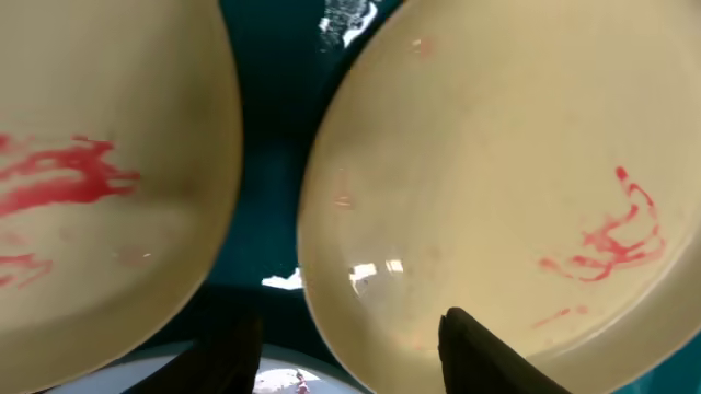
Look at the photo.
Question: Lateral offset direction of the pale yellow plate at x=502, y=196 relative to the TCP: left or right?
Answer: right

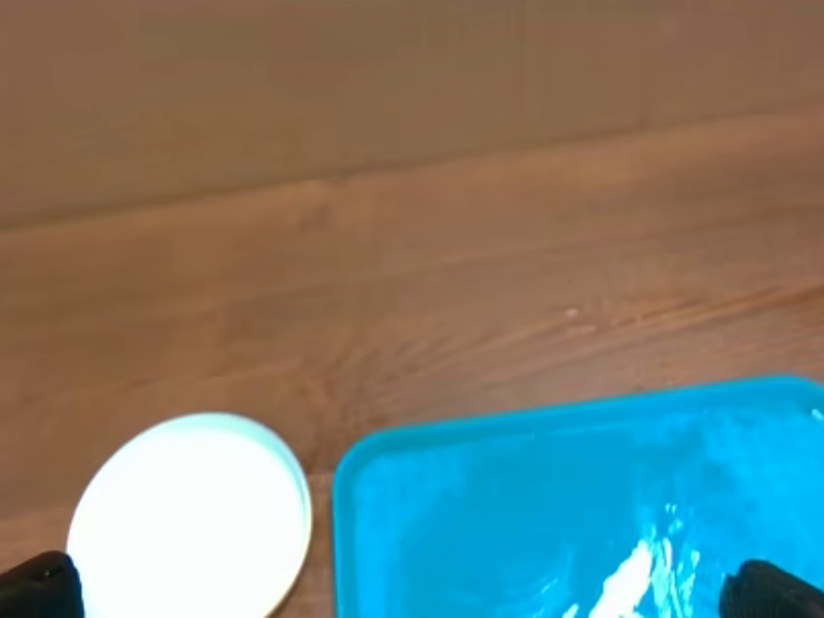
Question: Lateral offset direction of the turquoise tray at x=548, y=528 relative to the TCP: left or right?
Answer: right

